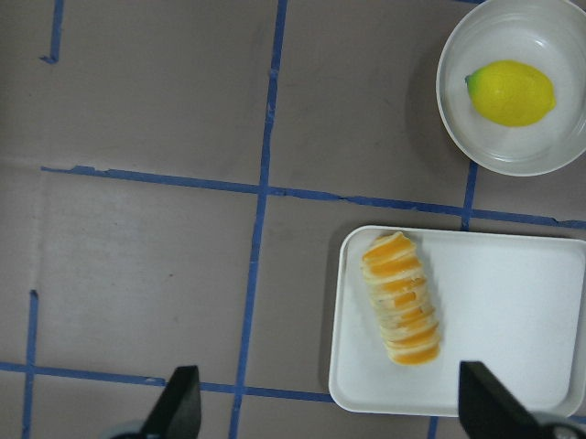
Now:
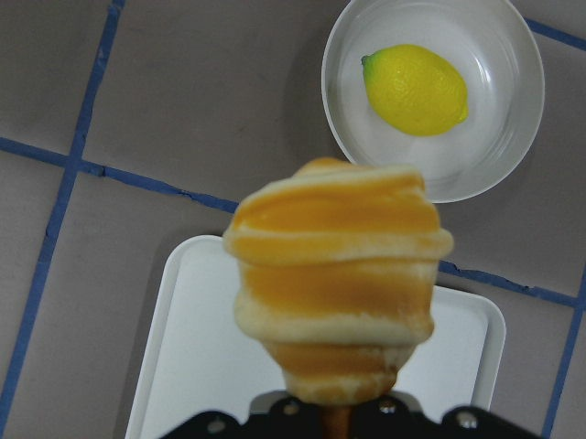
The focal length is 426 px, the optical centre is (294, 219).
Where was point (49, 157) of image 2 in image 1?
[246, 188]
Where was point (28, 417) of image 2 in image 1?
[261, 368]
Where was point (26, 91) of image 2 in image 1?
[222, 144]
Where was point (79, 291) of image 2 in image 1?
[281, 278]
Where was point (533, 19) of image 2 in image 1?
out of view
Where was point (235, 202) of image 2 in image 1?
[380, 198]
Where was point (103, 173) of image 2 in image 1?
[285, 193]
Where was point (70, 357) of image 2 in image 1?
[282, 324]
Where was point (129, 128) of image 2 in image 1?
[297, 158]
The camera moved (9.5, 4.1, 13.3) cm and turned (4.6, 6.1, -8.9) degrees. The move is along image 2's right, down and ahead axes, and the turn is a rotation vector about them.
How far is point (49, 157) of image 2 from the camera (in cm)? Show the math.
In image 1: (246, 188)
Lens distortion: small
Corrected for the turn = (246, 188) rotated by (-4.6, -6.1, 8.9) degrees = (203, 211)
Parallax in x = 203 - 49 = 154 px
Pixels from centre = 203 - 294 = -91 px
Depth = (focal length * move right - pixels from centre * move ahead) / parallax = (426 * 9.5 - (-91) * 13.3) / 154 = (4047 - (-1210.3)) / 154 = 5257.3 / 154 = 34.1 cm
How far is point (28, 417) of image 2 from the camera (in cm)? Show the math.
In image 1: (261, 368)
Lens distortion: small
Corrected for the turn = (261, 368) rotated by (-4.6, -6.1, 8.9) degrees = (186, 399)
Parallax in x = 186 - 28 = 158 px
Pixels from centre = 186 - 294 = -108 px
Depth = (focal length * move right - pixels from centre * move ahead) / parallax = (426 * 9.5 - (-108) * 13.3) / 158 = (4047 - (-1436.4)) / 158 = 5483.4 / 158 = 34.7 cm
